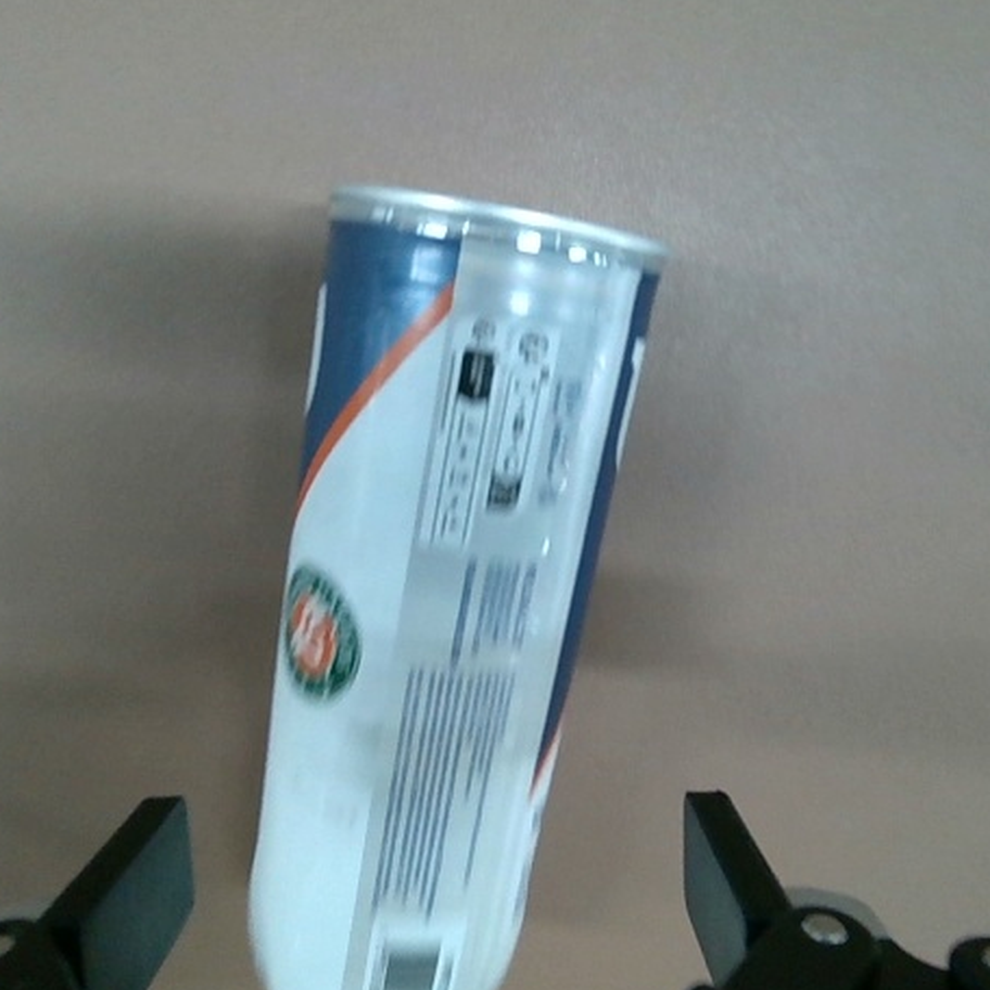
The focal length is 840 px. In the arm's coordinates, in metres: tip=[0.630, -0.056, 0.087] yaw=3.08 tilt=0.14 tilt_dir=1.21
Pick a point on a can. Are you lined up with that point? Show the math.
Can: pixel (480, 326)
Spot straight below the gripper: (438, 808)
Error right in the image ≈ 0.009 m
Error up in the image ≈ 0.092 m
Image right, in the arm's axes = (cos(yaw), sin(yaw)) = (cos(3.08), sin(3.08)) = (-0.998, 0.062)
Image up, in the arm's axes = (-sin(yaw), cos(yaw)) = (-0.062, -0.998)
Move = error right × image right + error up × image up = 0.009 × (-0.998, 0.062) + 0.092 × (-0.062, -0.998) = (-0.015, -0.091) m
New position = tip + move = (0.630, -0.056) + (-0.015, -0.091) = (0.615, -0.147) m
Length of the move = √((-0.015)² + (-0.091)²) = 0.092 m
Lined up (within 0.02 m)? 0.092 ≥ 0.02, so no
